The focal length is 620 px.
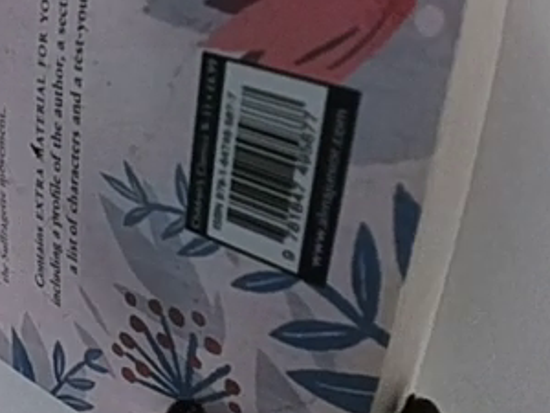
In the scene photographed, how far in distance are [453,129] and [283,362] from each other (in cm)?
3.9

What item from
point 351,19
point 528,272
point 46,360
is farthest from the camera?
point 46,360

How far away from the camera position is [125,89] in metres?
0.09

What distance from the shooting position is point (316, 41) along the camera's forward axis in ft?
0.23

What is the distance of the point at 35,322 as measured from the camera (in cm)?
11.5

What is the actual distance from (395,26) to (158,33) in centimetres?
3.4

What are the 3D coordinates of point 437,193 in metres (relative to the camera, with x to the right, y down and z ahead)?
(0.019, -0.001, 0.073)

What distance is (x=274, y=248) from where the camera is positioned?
8.1 centimetres

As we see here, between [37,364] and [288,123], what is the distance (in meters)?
0.08

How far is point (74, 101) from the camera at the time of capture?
93 mm

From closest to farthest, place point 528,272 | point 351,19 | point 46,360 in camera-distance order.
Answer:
point 351,19 → point 528,272 → point 46,360

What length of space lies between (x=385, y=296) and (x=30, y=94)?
2.63 inches

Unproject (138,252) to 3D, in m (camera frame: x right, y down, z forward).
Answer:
(-0.021, 0.007, 0.094)

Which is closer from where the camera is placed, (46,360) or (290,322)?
(290,322)

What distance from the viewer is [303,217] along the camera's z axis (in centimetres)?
7.7

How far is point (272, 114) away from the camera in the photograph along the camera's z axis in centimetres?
7.6

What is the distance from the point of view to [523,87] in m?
0.08

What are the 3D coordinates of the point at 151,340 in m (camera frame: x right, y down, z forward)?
(-0.020, 0.022, 0.097)

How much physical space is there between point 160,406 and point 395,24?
7.2cm

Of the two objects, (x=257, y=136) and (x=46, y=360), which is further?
(x=46, y=360)

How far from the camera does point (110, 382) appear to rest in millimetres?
106

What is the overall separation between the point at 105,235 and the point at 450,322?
0.06m

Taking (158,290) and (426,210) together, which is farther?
(158,290)
